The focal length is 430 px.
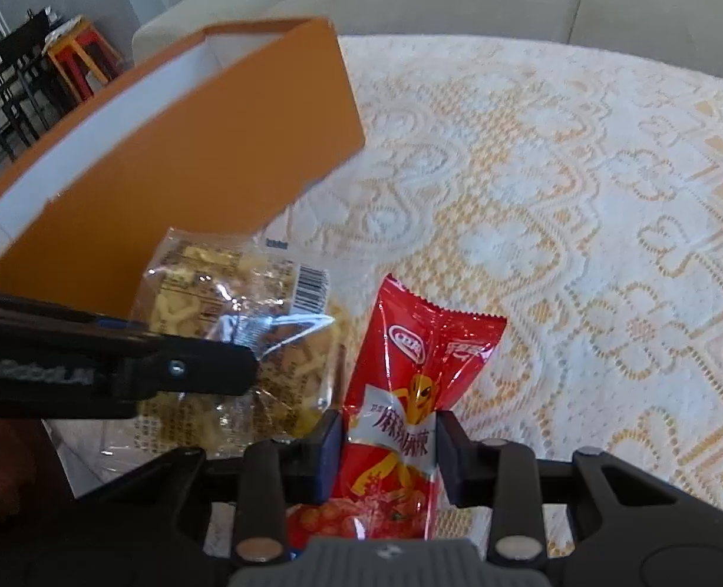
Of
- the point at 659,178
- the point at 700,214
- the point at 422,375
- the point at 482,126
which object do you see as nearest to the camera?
the point at 422,375

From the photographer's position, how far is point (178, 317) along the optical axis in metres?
0.15

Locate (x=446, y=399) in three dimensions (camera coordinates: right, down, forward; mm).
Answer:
(29, 36, 143)

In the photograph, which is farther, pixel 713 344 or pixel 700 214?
pixel 700 214

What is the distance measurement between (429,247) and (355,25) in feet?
1.71

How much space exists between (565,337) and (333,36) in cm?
24.4

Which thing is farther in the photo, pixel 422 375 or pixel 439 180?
pixel 439 180

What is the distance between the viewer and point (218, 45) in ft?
1.27

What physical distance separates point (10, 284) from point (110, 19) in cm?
271.0

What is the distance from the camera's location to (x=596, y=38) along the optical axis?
44.8cm

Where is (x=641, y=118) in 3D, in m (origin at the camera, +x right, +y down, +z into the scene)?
(0.235, -0.154, 0.299)

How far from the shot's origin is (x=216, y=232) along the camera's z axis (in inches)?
11.17

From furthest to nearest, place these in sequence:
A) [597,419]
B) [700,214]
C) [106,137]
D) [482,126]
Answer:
[106,137] → [482,126] → [700,214] → [597,419]

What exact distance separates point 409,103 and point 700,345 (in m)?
0.31

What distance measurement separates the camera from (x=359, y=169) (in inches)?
12.87

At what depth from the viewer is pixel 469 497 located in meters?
0.09

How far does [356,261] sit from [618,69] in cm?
35.3

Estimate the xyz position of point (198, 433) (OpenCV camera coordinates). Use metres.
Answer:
(-0.060, 0.050, 0.149)

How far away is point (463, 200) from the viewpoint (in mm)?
279

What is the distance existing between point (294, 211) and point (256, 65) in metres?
0.11

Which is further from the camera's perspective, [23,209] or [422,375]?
[23,209]

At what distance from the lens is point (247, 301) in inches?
5.73

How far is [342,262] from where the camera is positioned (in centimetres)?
27.0
